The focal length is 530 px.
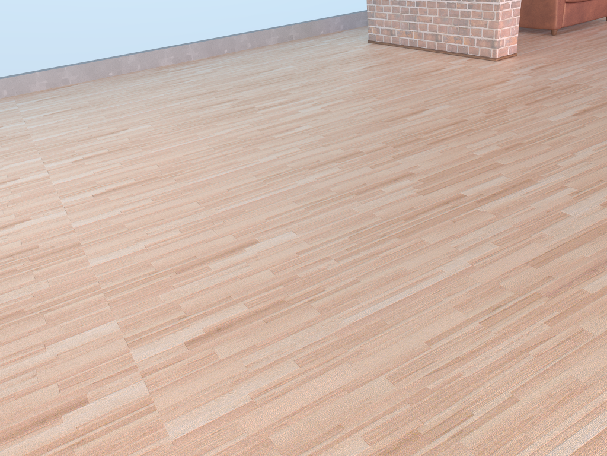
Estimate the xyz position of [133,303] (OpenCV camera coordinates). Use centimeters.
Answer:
(-46, 21, 144)

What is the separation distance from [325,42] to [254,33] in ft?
2.22

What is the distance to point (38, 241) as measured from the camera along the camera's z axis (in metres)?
1.83

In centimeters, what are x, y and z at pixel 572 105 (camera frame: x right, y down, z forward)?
(131, -59, 255)

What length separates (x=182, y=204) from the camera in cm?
198

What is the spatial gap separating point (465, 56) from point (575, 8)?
3.67 ft

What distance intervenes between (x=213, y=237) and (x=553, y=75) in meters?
2.40

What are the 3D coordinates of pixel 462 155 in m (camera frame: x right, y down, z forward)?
(0.64, -0.29, 2.13)

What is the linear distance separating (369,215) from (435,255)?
32 centimetres

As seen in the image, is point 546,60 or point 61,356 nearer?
point 61,356

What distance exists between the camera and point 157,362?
122cm

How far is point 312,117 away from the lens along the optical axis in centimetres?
280

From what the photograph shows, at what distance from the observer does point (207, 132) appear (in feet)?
9.05

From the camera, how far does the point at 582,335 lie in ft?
3.79

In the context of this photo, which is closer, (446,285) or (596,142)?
(446,285)

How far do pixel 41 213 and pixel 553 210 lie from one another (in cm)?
184

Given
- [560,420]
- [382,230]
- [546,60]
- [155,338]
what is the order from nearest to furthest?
[560,420] → [155,338] → [382,230] → [546,60]

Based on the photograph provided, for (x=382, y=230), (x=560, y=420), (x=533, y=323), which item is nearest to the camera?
(x=560, y=420)

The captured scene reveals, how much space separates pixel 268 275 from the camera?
4.90 feet

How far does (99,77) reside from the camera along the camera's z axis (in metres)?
4.36

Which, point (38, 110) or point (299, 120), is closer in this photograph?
point (299, 120)

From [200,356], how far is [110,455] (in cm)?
29

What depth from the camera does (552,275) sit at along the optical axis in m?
1.36
